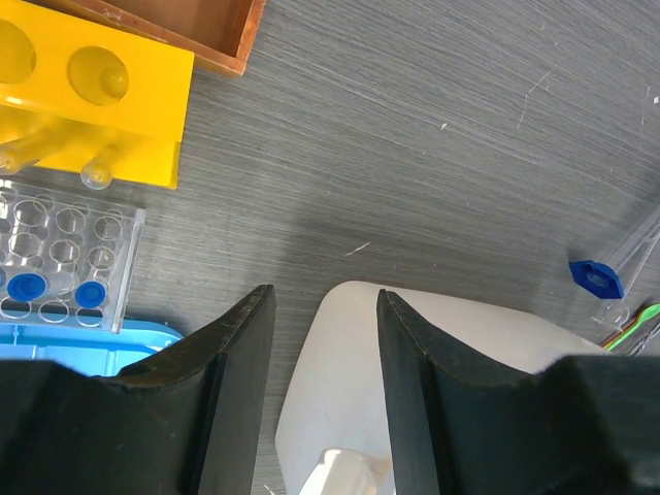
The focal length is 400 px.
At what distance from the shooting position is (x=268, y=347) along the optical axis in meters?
0.134

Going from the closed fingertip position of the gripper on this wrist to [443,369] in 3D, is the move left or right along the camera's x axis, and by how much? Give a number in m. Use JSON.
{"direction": "right", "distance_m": 0.023}

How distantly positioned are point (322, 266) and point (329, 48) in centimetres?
16.2

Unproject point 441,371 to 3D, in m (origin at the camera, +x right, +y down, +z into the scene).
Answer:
(0.020, 0.022, 0.072)

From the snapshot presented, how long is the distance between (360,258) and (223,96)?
164 millimetres

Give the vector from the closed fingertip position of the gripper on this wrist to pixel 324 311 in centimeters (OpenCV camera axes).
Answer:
(-0.3, 3.4, 17.9)

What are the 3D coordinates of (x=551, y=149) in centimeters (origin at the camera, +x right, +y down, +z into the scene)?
(21.0, -9.5, 38.2)

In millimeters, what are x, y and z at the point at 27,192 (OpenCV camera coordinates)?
(-181, -34, 238)

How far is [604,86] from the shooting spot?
1.250ft

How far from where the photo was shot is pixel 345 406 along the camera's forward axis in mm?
256

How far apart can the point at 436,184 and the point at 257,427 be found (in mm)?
278

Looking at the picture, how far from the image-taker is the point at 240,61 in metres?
0.217

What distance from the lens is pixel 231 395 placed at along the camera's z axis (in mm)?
83

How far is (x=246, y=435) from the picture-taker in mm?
99

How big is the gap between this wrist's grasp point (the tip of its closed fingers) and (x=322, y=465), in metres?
0.107

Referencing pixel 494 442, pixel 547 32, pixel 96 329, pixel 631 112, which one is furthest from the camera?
pixel 631 112

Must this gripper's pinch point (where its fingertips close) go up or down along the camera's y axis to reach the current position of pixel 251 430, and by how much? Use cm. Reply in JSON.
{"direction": "down", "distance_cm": 3.1}

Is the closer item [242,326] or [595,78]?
[242,326]

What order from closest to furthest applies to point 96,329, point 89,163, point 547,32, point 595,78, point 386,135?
point 89,163, point 96,329, point 386,135, point 547,32, point 595,78

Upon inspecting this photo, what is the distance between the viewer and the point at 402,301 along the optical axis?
12.5 centimetres

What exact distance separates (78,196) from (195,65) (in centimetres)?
10.9

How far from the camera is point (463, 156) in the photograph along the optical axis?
1.140 ft

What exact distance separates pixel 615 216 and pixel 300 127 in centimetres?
37.8

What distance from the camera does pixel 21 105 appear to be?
0.510 feet

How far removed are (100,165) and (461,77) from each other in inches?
10.74

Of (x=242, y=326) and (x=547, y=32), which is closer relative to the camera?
(x=242, y=326)
